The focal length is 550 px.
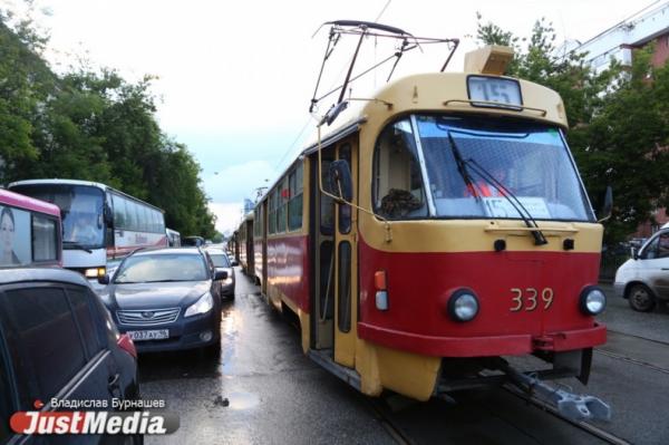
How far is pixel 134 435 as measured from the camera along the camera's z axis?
295 cm

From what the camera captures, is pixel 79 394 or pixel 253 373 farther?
pixel 253 373

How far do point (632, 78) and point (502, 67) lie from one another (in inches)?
666

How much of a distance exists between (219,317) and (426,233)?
459 centimetres

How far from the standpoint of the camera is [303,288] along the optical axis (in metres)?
6.70

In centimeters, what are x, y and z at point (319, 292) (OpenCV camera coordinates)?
(-18, 83, 650)

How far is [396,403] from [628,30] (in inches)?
1604

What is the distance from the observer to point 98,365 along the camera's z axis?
300 cm

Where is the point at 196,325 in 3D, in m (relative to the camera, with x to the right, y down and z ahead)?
(-1.80, 1.34, 7.17)

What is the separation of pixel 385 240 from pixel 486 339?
113 centimetres

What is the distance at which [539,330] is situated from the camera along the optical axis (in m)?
4.30

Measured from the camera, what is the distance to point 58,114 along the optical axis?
22.8 m

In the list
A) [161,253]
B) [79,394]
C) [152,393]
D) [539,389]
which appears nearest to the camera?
[79,394]

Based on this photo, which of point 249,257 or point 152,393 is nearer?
point 152,393

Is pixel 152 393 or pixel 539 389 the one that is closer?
pixel 539 389

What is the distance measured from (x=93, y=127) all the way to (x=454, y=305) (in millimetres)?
30788

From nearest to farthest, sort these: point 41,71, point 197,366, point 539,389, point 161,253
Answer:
point 539,389
point 197,366
point 161,253
point 41,71

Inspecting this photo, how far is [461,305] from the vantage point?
13.3ft

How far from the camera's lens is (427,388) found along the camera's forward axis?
13.8 feet

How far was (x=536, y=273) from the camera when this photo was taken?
4.28 m

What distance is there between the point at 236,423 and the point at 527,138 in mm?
3741

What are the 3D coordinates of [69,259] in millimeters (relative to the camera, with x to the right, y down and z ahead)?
(-7005, 973, 14523)

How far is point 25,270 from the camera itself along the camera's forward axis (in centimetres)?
252
